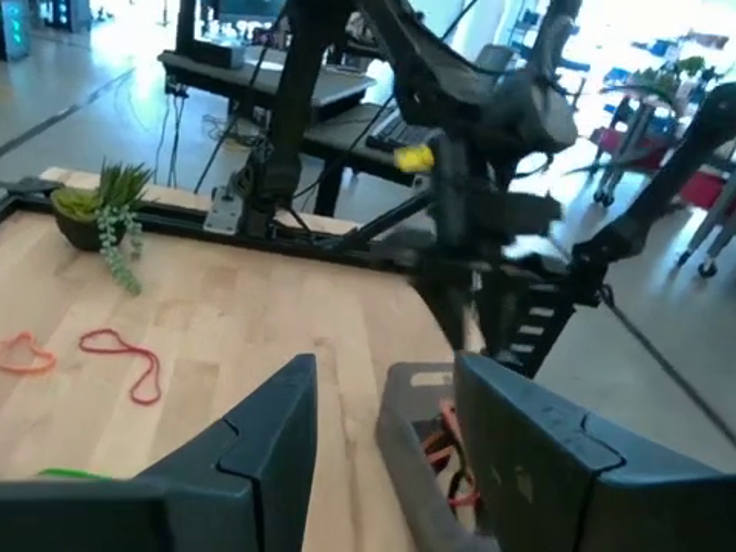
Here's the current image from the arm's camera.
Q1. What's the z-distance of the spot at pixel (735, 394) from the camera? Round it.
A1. around 96 inches

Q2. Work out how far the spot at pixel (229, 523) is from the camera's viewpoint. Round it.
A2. around 2 inches

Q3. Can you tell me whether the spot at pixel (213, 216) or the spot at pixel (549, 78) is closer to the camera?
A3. the spot at pixel (549, 78)

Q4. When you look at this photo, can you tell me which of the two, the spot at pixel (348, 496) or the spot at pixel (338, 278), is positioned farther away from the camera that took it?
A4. the spot at pixel (338, 278)

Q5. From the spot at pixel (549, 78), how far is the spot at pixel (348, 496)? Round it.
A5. around 16 inches

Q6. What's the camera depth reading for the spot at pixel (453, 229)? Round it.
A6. around 16 inches

